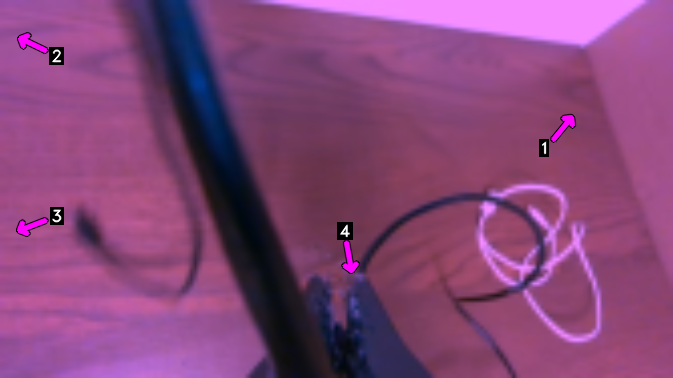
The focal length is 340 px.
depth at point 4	34cm
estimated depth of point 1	50cm
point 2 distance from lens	32cm
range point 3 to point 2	19cm
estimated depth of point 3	28cm
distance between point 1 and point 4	41cm
